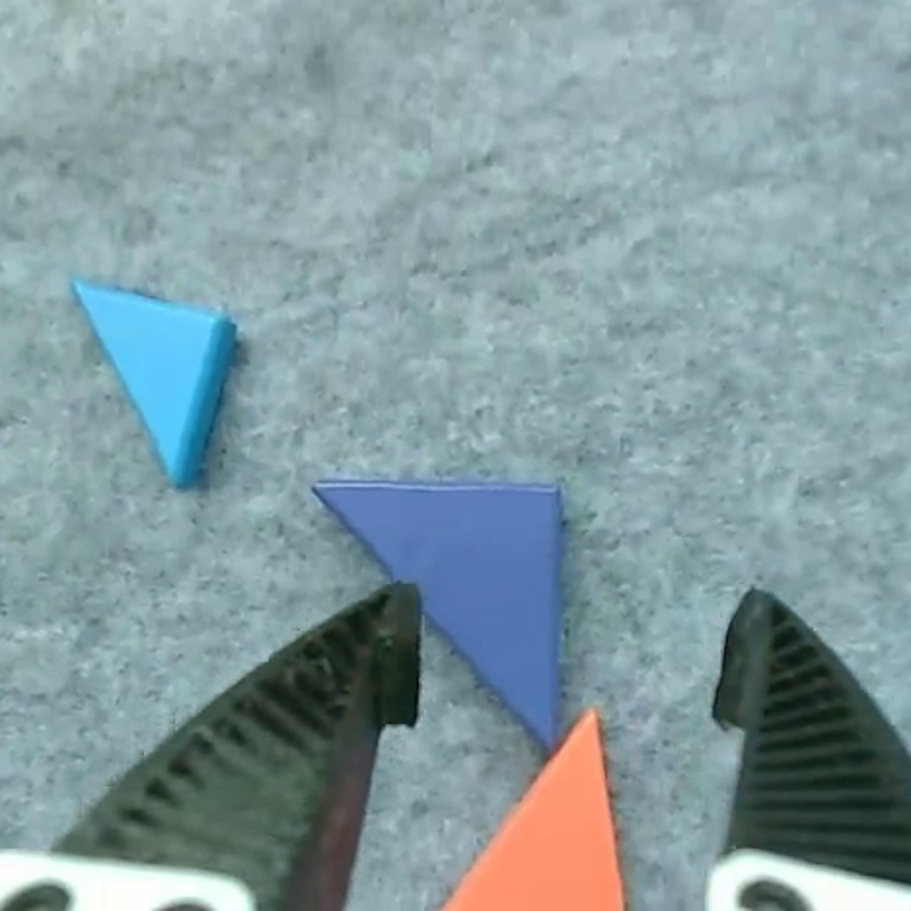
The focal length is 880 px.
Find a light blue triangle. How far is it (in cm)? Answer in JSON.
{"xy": [168, 347], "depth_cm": 17.1}
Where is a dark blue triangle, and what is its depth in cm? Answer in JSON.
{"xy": [479, 546], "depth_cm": 16.0}
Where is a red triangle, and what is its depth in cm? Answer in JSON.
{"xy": [553, 861], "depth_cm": 15.3}
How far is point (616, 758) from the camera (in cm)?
16.3
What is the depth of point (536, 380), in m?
0.172
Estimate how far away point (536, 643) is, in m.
0.157
